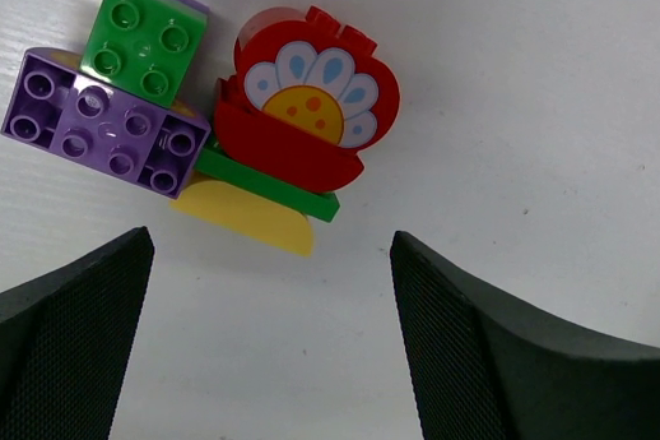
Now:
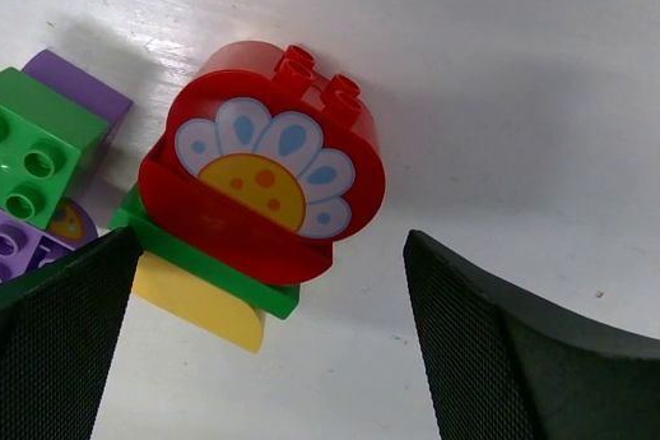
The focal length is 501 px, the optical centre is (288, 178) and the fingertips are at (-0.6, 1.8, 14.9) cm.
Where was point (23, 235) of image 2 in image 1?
[153, 114]
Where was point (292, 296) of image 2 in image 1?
[335, 200]
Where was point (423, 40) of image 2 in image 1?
[436, 0]
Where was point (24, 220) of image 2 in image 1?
[154, 100]
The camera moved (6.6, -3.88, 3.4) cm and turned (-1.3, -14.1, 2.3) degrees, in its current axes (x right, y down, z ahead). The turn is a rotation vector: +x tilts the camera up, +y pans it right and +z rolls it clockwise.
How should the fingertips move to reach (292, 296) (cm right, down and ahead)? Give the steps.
Match in image 1: (335, 200)
Lens distortion: small
With the camera's turn undone = (335, 200) rotated by (1.3, 14.1, -2.3) degrees = (466, 185)
Shift in x = 466 − 292 = 174 px
Pixels from centre = 466 − 288 = 178 px
Depth = (focal length × move right − pixels from centre × move ahead) / shift = (501 × 6.6 − 178 × 3.4) / 174 = (3306.6 − 605.2) / 174 = 2701.4 / 174 = 15.5 cm
Right of the camera = (x − centre x) × depth / focal length = (292 − 288) × 15.5 / 501 = 0.1 cm
Down from the camera = (y − centre y) × depth / focal length = (296 − 178) × 15.5 / 501 = 3.7 cm
From the fingertips = (right, down, depth) − fingertips = (0.1, 3.7, 15.5) − (-0.6, 1.8, 14.9) = (0.7, 1.9, 0.6) cm
Between the fingers? maybe
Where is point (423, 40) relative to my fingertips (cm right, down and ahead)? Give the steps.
Match in image 1: (436, 0)
Lens distortion: small
With the camera's turn undone = (436, 0) rotated by (1.3, 14.1, -2.3) degrees = (577, -43)
Shift in x = 577 − 423 = 154 px
Pixels from centre = 577 − 288 = 289 px
Depth = (focal length × move right − pixels from centre × move ahead) / shift = (501 × 6.6 − 289 × 3.4) / 154 = (3306.6 − 982.6) / 154 = 2324 / 154 = 15.1 cm
Right of the camera = (x − centre x) × depth / focal length = (423 − 288) × 15.1 / 501 = 4.1 cm
Down from the camera = (y − centre y) × depth / focal length = (40 − 178) × 15.1 / 501 = -4.2 cm
From the fingertips = (right, down, depth) − fingertips = (4.1, -4.2, 15.1) − (-0.6, 1.8, 14.9) = (4.7, -6.0, 0.2) cm
Between the fingers? no
